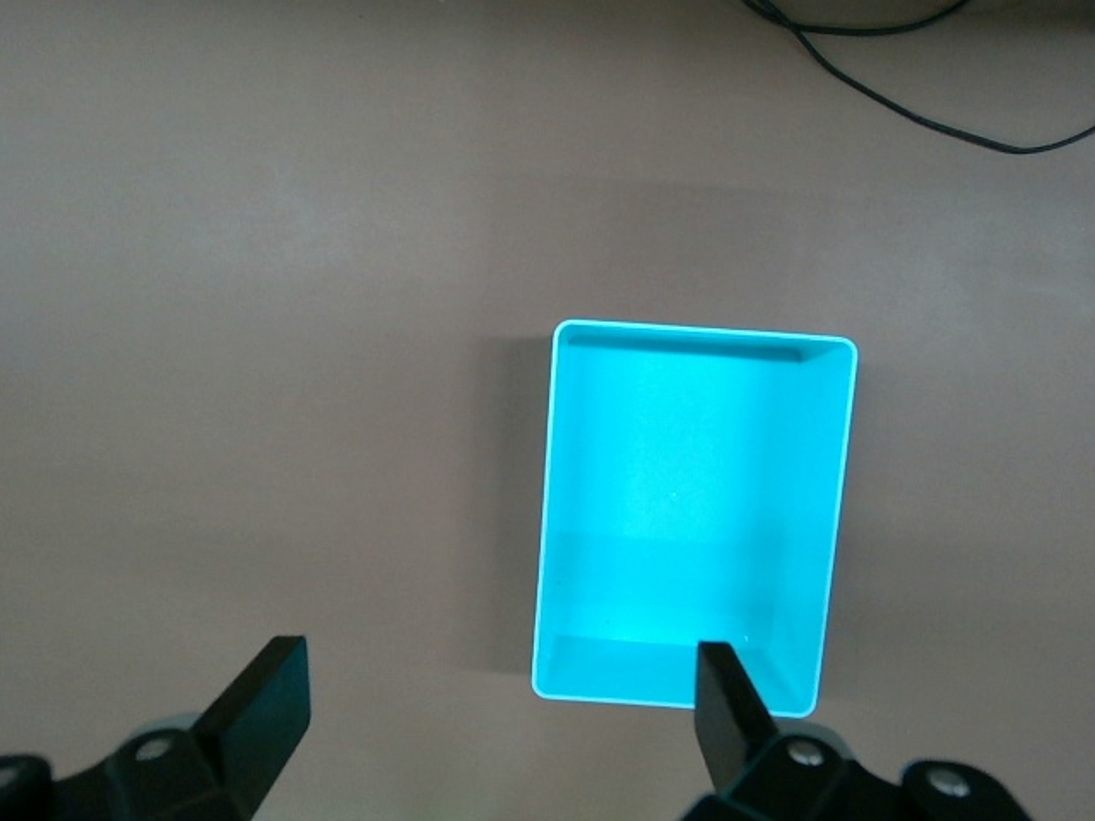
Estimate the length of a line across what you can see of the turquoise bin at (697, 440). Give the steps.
Physical span ≈ 26.2 cm
Edge pixels: (544, 506), (838, 528)
Apparent span = √((838 - 544)² + (528 - 506)²) = 295 px
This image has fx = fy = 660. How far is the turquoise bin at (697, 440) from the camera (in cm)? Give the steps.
Depth = focal length · physical span / apparent span = 660 · 26.2 / 295 = 58.6 cm
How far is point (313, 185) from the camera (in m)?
0.619
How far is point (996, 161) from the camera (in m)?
0.595
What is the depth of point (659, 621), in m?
0.649
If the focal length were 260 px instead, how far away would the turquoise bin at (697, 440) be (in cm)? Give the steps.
Depth = focal length · physical span / apparent span = 260 · 26.2 / 295 = 23.1 cm
